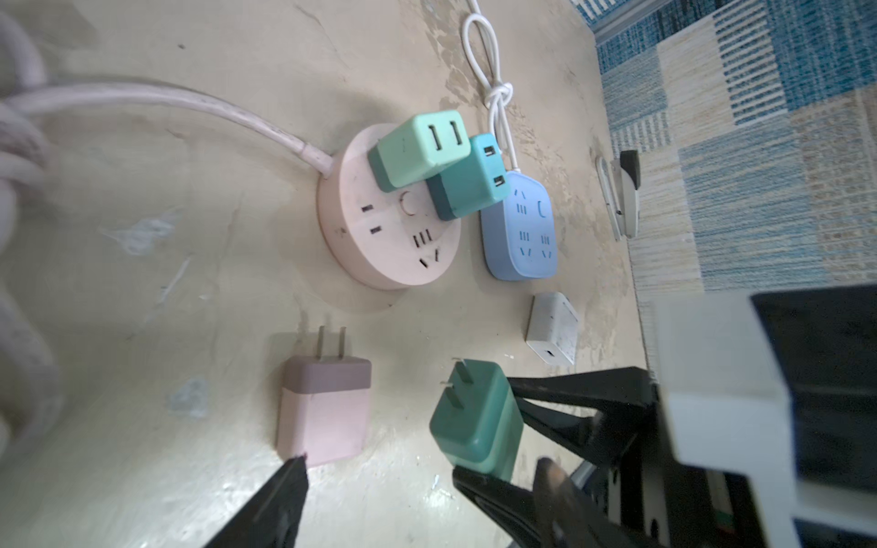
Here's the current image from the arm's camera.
**how far away is the pink plug seen at (x=324, y=413) from the camera in this shot
[centimetres] Return JSON.**
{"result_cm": 14.9}

**The mint plug seen at (x=418, y=150) and the teal plug seen at (x=470, y=186): which is further from the camera? Return JSON.**
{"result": "teal plug"}

**What's the white charger seen at (x=552, y=326)'s width (centimetres)? Return JSON.**
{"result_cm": 5.8}

**between the white charger seen at (x=552, y=326) and the green plug seen at (x=474, y=422) which is further from camera
Return JSON.**
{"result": "white charger"}

